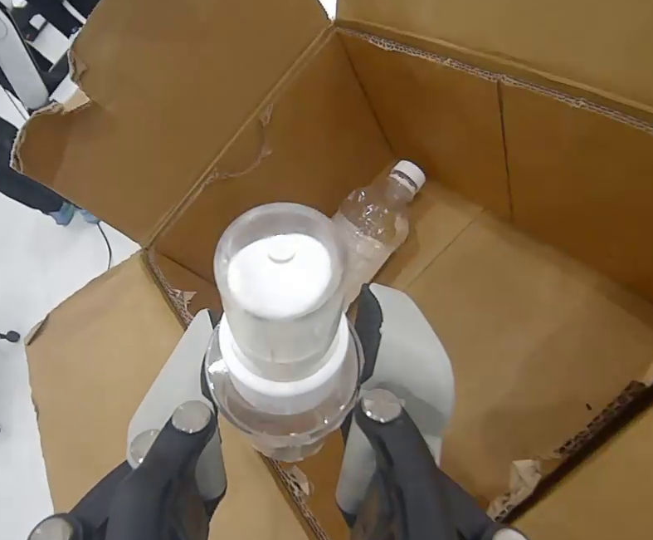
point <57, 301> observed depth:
70.5 inches
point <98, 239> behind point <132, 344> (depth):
65.4 inches
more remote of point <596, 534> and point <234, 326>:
point <596, 534>
